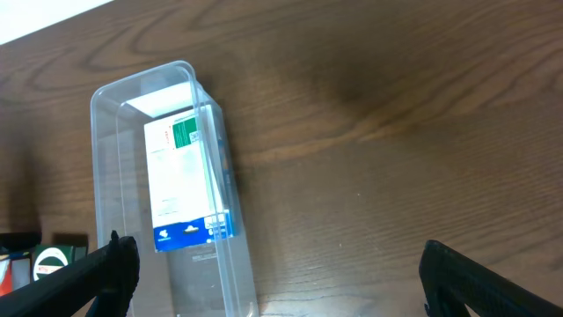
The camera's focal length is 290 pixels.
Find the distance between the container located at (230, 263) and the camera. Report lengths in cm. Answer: 30.8 cm
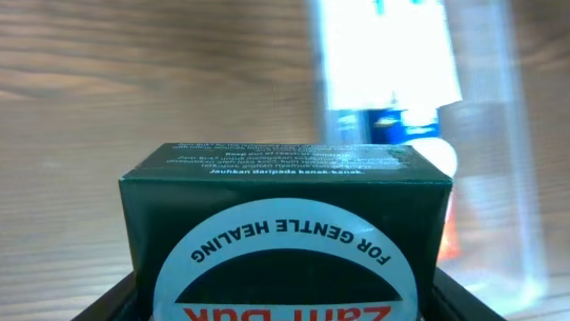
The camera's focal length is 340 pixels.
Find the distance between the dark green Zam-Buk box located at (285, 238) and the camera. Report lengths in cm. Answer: 6.6 cm
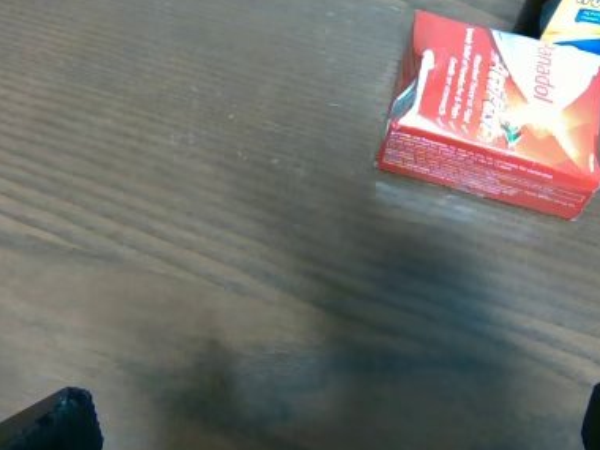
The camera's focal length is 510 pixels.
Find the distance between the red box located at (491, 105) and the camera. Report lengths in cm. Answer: 19.9 cm
